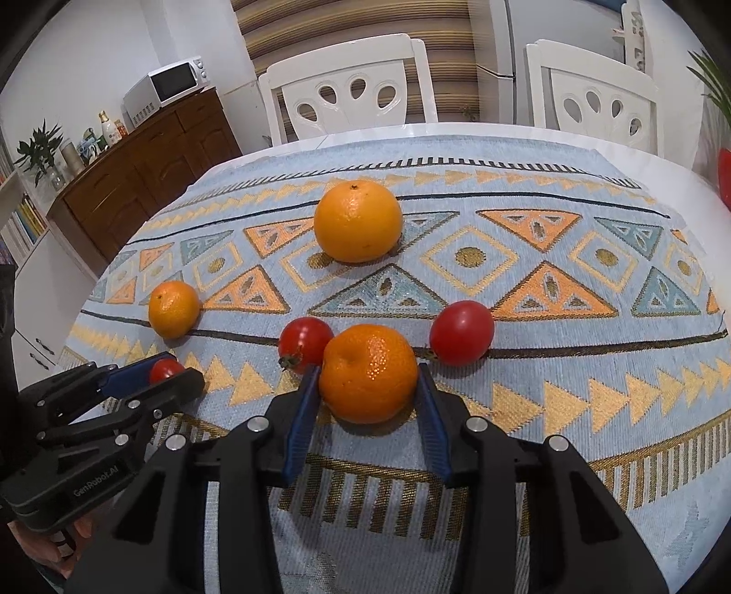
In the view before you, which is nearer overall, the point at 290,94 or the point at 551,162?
the point at 551,162

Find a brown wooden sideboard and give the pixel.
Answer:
(136, 178)

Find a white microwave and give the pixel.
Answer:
(168, 87)

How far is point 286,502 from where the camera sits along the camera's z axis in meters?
0.102

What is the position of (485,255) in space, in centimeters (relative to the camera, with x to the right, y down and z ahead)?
(7.5, -2.9, 16.4)

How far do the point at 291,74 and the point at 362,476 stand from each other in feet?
2.238

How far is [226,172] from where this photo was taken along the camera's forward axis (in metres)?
0.418

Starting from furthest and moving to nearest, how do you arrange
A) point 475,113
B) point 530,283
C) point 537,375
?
point 475,113, point 530,283, point 537,375

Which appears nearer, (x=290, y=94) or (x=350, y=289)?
(x=350, y=289)

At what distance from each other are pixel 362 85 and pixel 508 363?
615 millimetres

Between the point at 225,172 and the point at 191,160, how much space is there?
3.785 ft

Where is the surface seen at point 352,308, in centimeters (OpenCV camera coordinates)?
(-0.8, 0.4, 16.4)

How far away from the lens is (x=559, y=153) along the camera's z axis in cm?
25.2

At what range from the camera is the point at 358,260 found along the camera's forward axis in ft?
0.571

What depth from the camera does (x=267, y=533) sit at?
0.043 meters

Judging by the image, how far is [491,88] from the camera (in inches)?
30.81

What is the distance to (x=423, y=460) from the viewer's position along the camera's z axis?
10.6 centimetres

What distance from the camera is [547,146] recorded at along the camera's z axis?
0.884 feet

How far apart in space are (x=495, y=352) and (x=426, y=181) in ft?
0.523

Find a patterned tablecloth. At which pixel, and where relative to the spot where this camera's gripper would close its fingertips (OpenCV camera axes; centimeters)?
(570, 283), offset (12.2, -4.7, 0.8)
